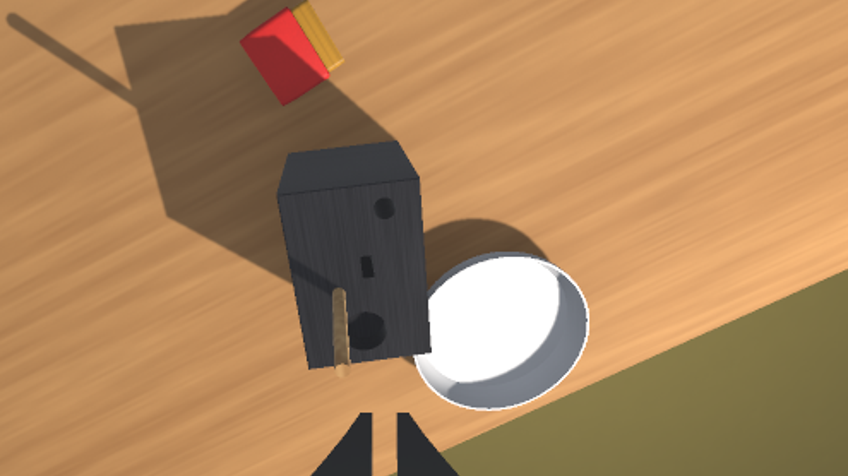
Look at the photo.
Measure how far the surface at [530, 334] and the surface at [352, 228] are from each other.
About 0.144m.

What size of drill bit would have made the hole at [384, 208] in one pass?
About 0.008m.

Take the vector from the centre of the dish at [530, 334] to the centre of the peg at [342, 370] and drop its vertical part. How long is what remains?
About 0.098m.

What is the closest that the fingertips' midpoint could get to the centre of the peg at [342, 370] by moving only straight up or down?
About 0.010m.

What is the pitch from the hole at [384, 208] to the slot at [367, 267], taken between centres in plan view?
About 0.023m.

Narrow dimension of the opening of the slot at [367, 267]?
About 0.004m.

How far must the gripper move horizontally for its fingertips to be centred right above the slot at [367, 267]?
About 0.012m.

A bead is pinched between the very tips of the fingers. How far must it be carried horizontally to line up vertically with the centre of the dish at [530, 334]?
About 0.089m.

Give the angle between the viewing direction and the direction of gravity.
About 24°.

